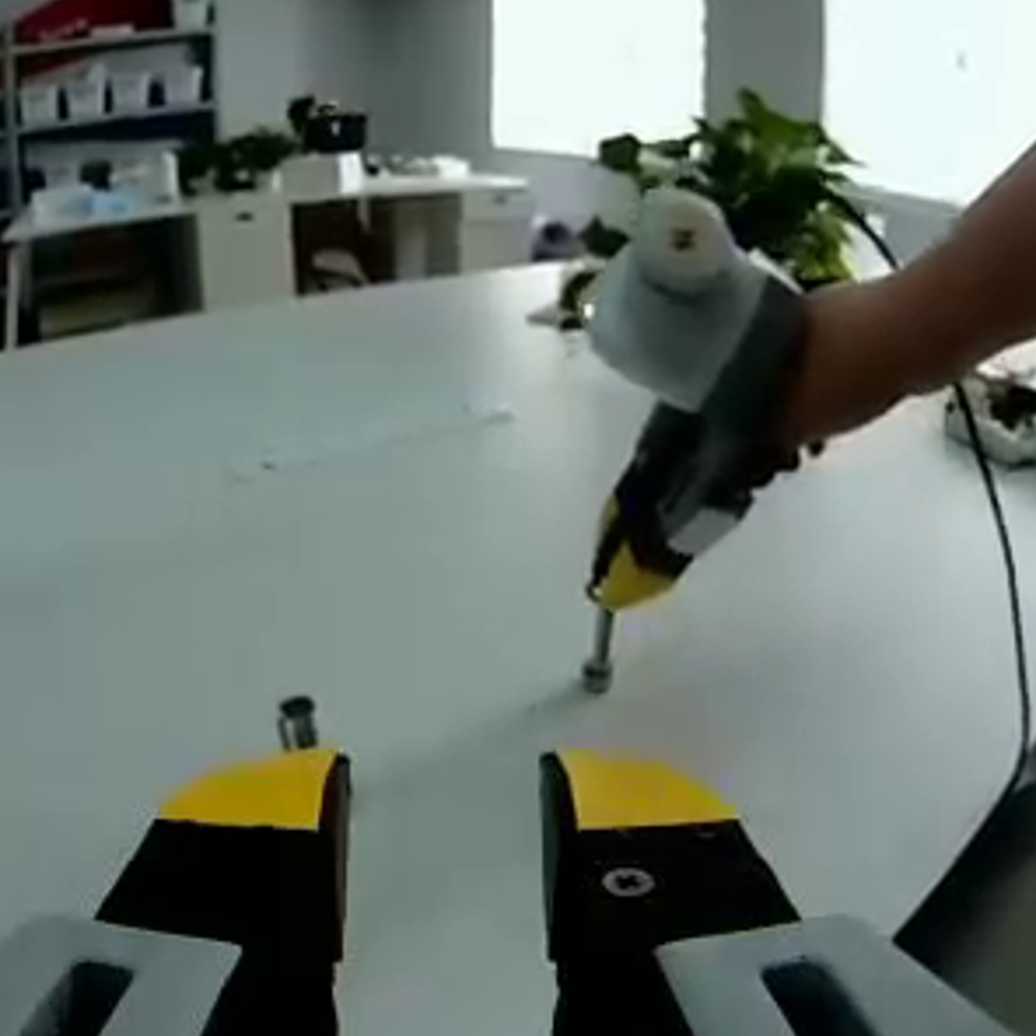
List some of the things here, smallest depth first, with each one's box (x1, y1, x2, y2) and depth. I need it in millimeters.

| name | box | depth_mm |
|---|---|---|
| green potted plant | [581, 88, 854, 287] | 928 |
| white cabinet | [192, 192, 298, 312] | 3029 |
| white cabinet | [455, 189, 532, 273] | 3327 |
| green potted plant | [178, 126, 298, 196] | 3417 |
| white storage bin | [18, 84, 63, 126] | 4462 |

